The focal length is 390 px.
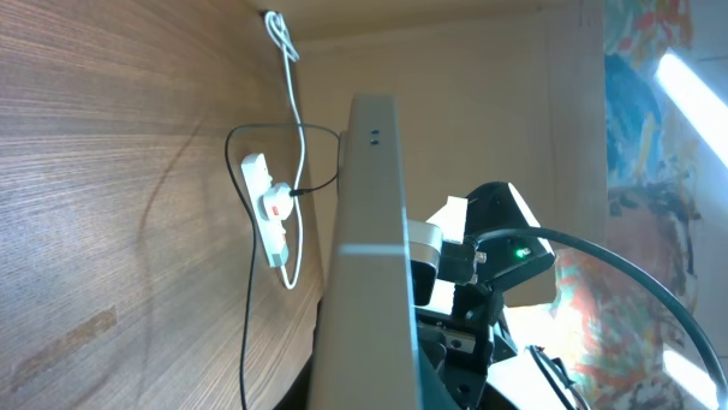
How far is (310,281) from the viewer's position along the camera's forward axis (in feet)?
3.12

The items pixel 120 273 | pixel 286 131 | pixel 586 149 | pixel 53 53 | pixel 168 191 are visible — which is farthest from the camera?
pixel 586 149

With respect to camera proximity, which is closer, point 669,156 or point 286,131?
point 286,131

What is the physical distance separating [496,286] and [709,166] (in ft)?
10.03

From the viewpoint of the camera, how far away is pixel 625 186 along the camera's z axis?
251.0 cm

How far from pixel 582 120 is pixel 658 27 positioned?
2.05 m

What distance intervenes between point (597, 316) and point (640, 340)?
371 mm

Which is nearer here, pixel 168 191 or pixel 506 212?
pixel 506 212

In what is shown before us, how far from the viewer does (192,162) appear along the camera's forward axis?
467 millimetres

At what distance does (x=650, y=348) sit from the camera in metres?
2.66

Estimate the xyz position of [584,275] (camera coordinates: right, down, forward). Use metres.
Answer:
(1.489, 0.479, 2.579)

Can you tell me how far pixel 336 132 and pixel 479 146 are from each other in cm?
37.5

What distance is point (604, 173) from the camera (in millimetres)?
1004

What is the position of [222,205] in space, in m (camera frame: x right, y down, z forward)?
(-0.192, 0.000, 0.535)

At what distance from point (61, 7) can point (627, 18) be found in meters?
2.95

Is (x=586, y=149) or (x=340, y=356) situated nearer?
(x=340, y=356)

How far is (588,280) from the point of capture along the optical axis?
258.2cm

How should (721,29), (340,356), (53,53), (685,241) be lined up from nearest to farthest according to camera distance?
1. (340,356)
2. (53,53)
3. (721,29)
4. (685,241)

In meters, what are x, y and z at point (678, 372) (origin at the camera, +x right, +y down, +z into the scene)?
(2.177, 1.158, 2.617)

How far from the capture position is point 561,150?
100.0 cm

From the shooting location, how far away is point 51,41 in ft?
0.95

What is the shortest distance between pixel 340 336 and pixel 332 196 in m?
1.00

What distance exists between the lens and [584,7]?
92.6cm
